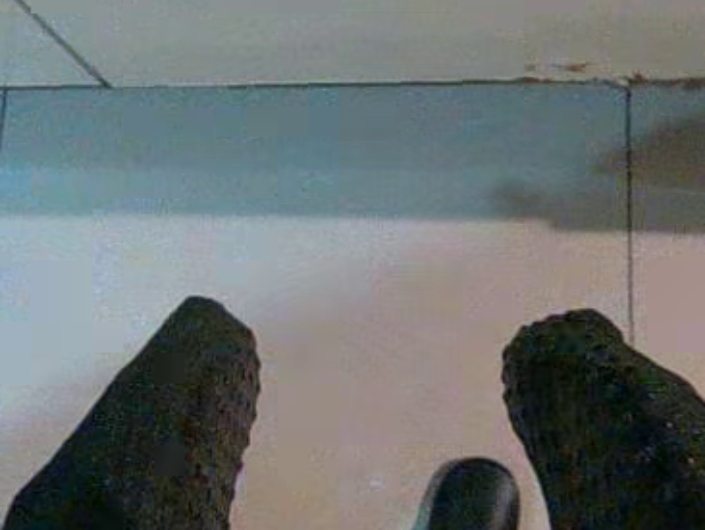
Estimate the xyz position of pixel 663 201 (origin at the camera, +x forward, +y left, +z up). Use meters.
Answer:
(0.629, -0.251, 0.051)

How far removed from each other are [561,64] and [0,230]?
0.51 metres

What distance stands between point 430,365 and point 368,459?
9.2 cm

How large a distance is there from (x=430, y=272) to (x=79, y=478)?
0.59 metres

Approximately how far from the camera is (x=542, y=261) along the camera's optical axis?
0.64 m

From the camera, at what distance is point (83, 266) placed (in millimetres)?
692

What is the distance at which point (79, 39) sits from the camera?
0.56 meters

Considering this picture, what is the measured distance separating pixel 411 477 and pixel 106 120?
16.57 inches

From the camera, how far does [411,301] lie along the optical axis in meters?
0.65

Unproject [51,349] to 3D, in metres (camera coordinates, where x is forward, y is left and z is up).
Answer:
(0.684, 0.270, -0.076)

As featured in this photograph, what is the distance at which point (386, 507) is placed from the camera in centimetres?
62.3

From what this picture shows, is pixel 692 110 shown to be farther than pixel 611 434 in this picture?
Yes

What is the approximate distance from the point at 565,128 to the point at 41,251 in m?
0.48

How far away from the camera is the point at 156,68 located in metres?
0.60

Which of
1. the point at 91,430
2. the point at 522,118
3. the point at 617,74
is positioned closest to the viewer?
the point at 91,430

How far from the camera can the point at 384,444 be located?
2.070 feet

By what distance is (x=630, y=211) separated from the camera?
24.87 inches

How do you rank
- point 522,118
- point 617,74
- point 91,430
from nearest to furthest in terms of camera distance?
point 91,430 < point 617,74 < point 522,118

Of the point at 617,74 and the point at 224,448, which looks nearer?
the point at 224,448

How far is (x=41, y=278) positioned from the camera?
2.283ft

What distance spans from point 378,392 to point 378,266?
0.343 feet

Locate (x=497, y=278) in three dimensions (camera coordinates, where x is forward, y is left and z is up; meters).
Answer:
(0.639, -0.119, -0.011)
